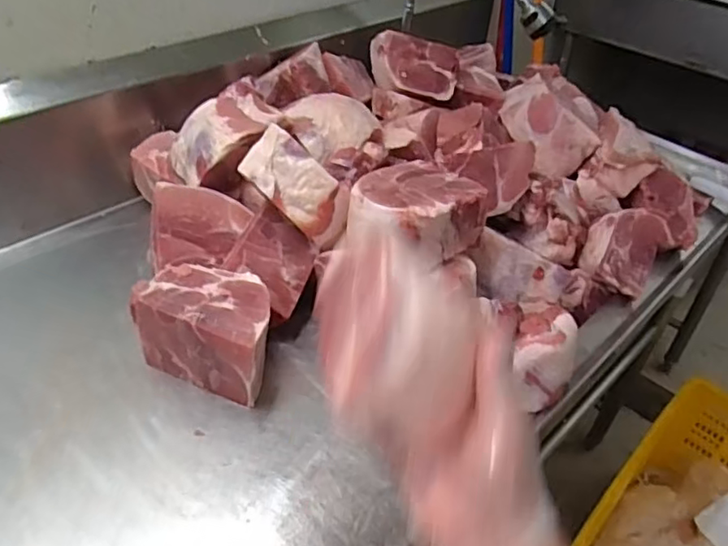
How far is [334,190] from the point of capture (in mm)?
695

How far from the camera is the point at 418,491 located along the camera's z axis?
0.377 metres

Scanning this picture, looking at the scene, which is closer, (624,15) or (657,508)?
(657,508)

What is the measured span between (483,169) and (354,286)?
16.16 inches

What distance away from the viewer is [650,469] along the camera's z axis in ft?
4.707

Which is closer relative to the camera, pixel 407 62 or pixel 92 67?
pixel 92 67

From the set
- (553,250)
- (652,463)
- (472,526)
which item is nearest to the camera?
(472,526)

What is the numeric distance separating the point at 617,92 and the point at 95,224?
4.917 ft

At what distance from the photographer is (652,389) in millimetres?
1614

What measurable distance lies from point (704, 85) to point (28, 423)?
2.229 meters

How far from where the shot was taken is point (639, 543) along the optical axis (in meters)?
1.231

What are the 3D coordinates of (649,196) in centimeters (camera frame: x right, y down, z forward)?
(42.9, -11.5, 87.6)

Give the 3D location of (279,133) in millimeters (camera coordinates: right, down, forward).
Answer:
(-97, -161, 688)

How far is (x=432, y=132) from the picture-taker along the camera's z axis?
0.911m

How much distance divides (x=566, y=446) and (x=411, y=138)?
1.131m

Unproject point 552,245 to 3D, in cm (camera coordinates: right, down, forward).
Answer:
(25.3, -3.7, 78.9)

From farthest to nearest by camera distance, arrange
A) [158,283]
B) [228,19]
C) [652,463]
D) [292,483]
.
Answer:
[652,463] → [228,19] → [158,283] → [292,483]

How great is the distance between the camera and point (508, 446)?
0.345 meters

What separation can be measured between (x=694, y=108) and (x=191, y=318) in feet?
6.884

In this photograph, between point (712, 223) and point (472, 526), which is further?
point (712, 223)

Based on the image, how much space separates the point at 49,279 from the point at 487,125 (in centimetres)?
64.3

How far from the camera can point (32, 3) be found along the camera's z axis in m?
0.741

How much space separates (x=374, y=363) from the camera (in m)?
0.352
